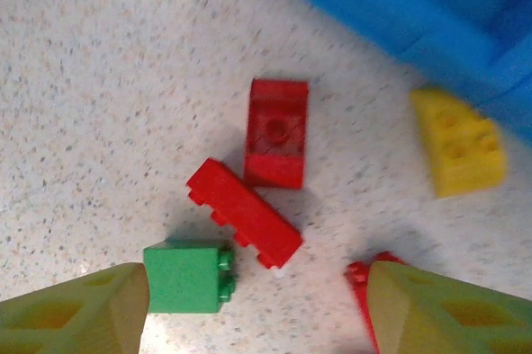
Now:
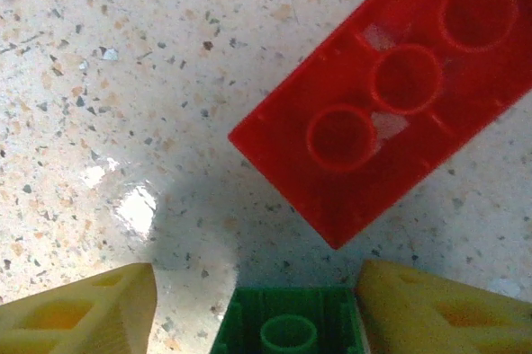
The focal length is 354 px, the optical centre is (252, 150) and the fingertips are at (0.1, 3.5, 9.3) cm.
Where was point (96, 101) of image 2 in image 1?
[97, 202]
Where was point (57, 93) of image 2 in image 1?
[78, 199]
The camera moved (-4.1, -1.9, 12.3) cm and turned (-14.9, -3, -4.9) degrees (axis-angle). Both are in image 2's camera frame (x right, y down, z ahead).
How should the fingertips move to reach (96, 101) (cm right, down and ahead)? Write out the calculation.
Match in image 1: (97, 202)
Lens distortion: small, but the parallax is too slight for a reliable depth
Depth ≈ 9.8 cm
Right of the camera = (x − centre x) × depth ÷ focal length = (96 − 252) × 9.8 ÷ 354 = -4.3 cm
Down from the camera = (y − centre y) × depth ÷ focal length = (101 − 150) × 9.8 ÷ 354 = -1.4 cm
From the fingertips = (right, down, depth) − fingertips = (-4.3, -1.4, 9.8) − (0.1, 3.5, 9.3) = (-4.4, -4.9, 0.5) cm
Between the fingers? no
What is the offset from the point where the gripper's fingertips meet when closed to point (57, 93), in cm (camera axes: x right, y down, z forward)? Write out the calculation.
Match in image 1: (78, 199)
Lens distortion: small
With the camera's turn undone = (78, 199) rotated by (14.9, 3, 4.9) degrees = (100, 92)
Parallax in x = 100 − 57 = 43 px
Pixels from centre = 100 − 252 = -152 px
Depth = (focal length × move right − pixels from centre × move ahead) ÷ parallax = (354 × (-4.1) − (-152) × 12.3) ÷ 43 = (-1451.4 − (-1869.6)) ÷ 43 = 418.2 ÷ 43 = 9.7 cm
Right of the camera = (x − centre x) × depth ÷ focal length = (57 − 252) × 9.7 ÷ 354 = -5.3 cm
Down from the camera = (y − centre y) × depth ÷ focal length = (93 − 150) × 9.7 ÷ 354 = -1.6 cm
From the fingertips = (right, down, depth) − fingertips = (-5.3, -1.6, 9.7) − (0.1, 3.5, 9.3) = (-5.4, -5.1, 0.4) cm
Between the fingers? no
